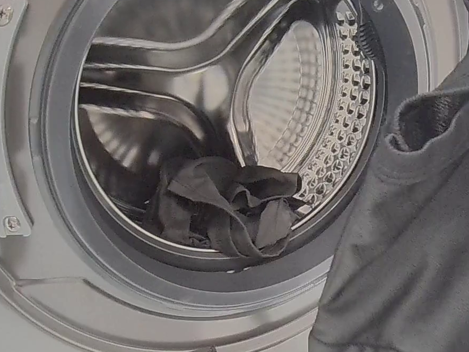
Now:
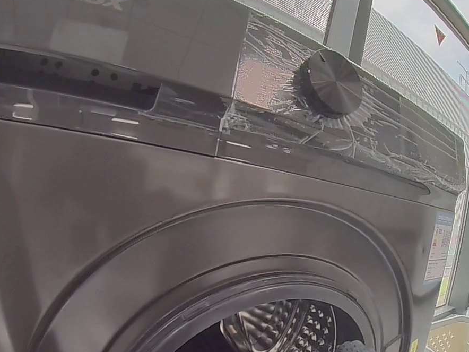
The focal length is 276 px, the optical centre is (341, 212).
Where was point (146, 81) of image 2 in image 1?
out of view
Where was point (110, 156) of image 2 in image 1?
out of view
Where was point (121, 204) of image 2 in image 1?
out of view
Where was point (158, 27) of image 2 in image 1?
out of view
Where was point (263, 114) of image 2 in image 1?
out of view
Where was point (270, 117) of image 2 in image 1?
out of view
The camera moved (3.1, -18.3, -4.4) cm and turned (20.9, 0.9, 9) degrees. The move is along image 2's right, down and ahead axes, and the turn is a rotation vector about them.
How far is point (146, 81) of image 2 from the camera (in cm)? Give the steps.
In image 1: out of view, so can't triangulate
Estimated depth: about 12.9 cm
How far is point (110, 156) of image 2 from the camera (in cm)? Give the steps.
In image 1: out of view, so can't triangulate
Estimated depth: about 12.9 cm
